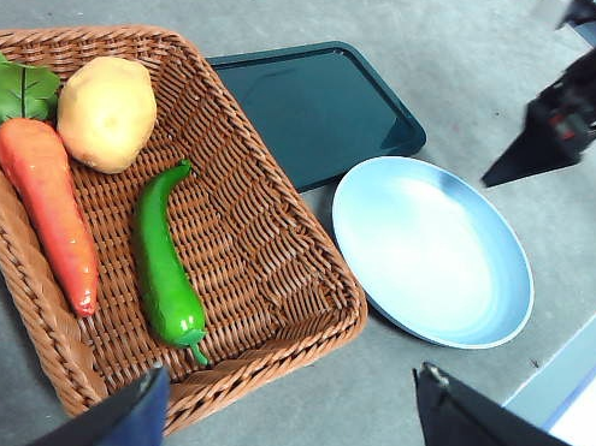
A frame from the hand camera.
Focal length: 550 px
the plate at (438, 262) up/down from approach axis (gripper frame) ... down: 0.093 meters
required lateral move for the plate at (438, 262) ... right
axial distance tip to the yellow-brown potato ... 0.264 meters
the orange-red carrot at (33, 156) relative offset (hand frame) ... left: 0.160 meters, then up: 0.020 meters, then forward: 0.233 meters
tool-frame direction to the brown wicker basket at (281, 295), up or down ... down
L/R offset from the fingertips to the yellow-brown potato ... left: 0.121 meters
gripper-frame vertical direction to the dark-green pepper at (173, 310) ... down
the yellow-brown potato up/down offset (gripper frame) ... up: 0.049 meters
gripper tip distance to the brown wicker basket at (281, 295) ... 0.264 meters
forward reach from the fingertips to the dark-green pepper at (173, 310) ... 0.186 meters
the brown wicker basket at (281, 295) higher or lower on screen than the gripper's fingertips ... higher
